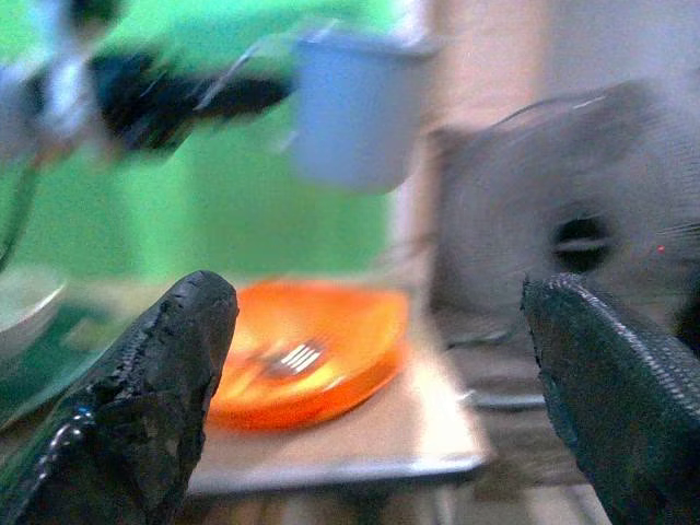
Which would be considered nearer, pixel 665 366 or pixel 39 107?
pixel 665 366

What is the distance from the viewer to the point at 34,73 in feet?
0.828

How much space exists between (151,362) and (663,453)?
2.88 inches

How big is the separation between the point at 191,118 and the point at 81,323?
269 millimetres

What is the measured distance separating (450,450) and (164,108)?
0.968 feet

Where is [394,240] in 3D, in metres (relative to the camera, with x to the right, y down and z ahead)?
(0.060, -0.025, 0.608)

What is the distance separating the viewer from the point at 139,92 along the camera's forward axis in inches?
10.45

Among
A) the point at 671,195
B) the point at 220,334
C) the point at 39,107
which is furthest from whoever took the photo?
the point at 671,195

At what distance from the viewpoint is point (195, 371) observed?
0.079 m

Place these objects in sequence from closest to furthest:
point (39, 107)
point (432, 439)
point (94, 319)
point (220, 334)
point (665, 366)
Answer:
1. point (665, 366)
2. point (220, 334)
3. point (39, 107)
4. point (432, 439)
5. point (94, 319)

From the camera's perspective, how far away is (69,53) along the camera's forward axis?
0.833 feet

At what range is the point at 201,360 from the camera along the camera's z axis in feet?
0.268

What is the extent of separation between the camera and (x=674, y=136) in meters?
0.648

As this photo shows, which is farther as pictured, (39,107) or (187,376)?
(39,107)

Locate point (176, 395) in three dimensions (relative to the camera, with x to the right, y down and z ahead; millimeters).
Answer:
(-28, 22, 71)

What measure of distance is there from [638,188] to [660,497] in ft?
2.394

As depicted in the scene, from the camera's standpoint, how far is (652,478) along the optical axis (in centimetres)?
6.2

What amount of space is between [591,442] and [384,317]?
0.942 ft

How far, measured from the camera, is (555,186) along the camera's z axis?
68.3 cm

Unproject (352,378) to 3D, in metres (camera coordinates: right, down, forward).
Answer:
(0.002, 0.084, 0.311)

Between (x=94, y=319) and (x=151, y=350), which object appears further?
(x=94, y=319)

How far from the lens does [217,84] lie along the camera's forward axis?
275 millimetres

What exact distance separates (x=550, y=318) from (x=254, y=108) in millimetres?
252
